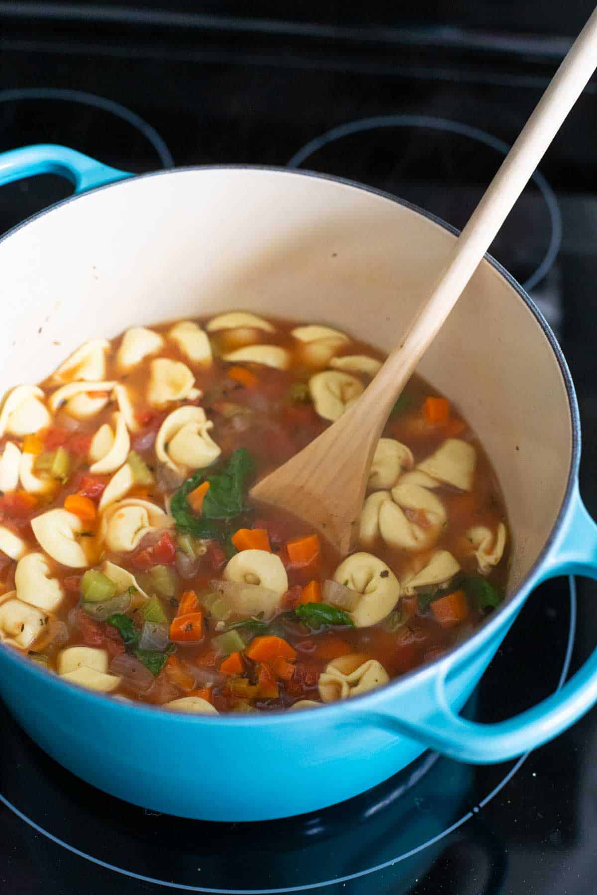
How far does the basil leaf at <322, 615> lie from the point of view of this shot (centimetres)? Just the number. Answer: 48.7
Roughly how far is the tortellini at <403, 518> from the chopped onion at <248, 598> in the actual scene (centimetres)? Just the number. Answer: 6.8
Need depth of the tortellini at <403, 518> from the camera. [centimetres] Just the number. Answer: 52.2
At what distance from the camera does the chopped onion at <248, 598> appear (centimetres)? Just the number. Answer: 49.3
